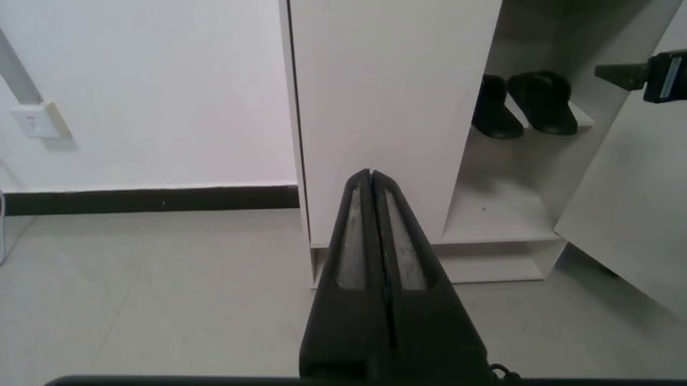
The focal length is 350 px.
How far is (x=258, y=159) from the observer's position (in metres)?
0.669

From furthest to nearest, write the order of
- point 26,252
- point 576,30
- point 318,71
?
point 26,252, point 576,30, point 318,71

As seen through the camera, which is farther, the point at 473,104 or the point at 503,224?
the point at 503,224

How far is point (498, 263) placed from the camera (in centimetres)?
62.9

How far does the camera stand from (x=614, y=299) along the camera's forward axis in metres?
0.586

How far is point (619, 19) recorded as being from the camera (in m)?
0.419

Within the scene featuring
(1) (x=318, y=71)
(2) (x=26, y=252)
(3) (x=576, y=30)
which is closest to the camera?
(1) (x=318, y=71)

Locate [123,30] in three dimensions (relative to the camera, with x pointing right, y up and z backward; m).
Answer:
(-0.332, 0.256, -0.523)

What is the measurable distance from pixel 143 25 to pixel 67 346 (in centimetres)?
50.4

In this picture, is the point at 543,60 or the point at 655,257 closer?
the point at 655,257

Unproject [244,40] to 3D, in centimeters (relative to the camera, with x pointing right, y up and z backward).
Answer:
(-15.2, 24.6, -53.8)

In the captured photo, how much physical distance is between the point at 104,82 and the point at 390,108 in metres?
0.491

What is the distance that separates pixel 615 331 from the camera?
54.3 centimetres

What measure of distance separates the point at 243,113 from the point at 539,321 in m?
0.610

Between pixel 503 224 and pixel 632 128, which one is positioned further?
pixel 503 224

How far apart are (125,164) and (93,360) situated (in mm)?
346

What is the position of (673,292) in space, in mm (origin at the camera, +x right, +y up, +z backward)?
(402, -115, -411)

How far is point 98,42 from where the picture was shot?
0.531 meters

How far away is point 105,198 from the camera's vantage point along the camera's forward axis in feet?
2.271

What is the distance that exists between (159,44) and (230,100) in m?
0.132

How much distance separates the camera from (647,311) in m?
0.568

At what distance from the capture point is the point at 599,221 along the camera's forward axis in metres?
0.469

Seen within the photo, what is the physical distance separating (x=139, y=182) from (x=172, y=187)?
64 millimetres
